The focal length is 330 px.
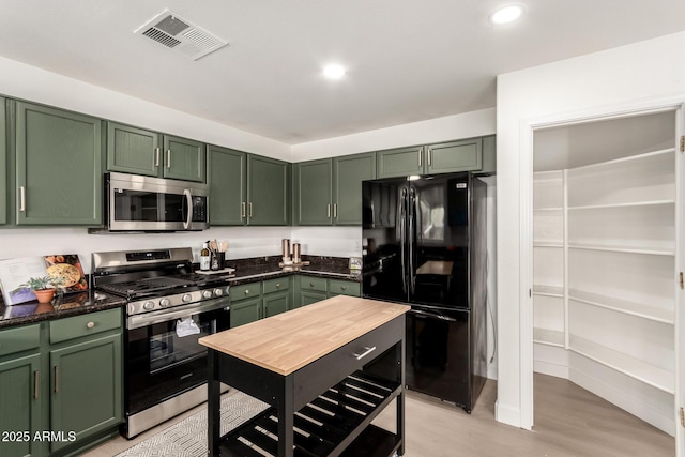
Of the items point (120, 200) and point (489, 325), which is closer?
point (120, 200)

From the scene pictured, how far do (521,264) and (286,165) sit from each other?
287 cm

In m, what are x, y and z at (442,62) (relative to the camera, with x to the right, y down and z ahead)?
(0.71, -1.18, 2.32)

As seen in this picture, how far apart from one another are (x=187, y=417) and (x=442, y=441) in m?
1.95

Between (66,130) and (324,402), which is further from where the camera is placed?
(66,130)

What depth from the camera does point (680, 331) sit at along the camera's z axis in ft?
6.39

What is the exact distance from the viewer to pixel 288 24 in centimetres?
188

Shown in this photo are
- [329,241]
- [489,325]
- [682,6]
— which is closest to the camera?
[682,6]

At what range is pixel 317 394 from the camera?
1419 millimetres

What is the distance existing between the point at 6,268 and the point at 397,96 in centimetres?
317

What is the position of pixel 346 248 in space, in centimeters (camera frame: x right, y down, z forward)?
(5, 26, 418)

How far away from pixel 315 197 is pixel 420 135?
1439mm

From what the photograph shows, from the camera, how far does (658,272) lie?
2555 mm

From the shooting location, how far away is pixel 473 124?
3.28 metres

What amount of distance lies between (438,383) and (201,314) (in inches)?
82.2

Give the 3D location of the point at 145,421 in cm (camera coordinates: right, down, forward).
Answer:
(-143, 140, 236)

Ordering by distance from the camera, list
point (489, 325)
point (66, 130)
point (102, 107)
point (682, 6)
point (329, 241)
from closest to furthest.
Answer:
point (682, 6)
point (66, 130)
point (102, 107)
point (489, 325)
point (329, 241)

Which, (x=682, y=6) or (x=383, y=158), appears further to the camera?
(x=383, y=158)

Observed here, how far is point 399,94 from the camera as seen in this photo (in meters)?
2.87

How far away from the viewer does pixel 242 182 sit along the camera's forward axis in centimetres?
358

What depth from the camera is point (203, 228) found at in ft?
10.3

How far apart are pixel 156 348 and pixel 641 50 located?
3881mm

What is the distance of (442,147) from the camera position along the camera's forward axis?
3197mm
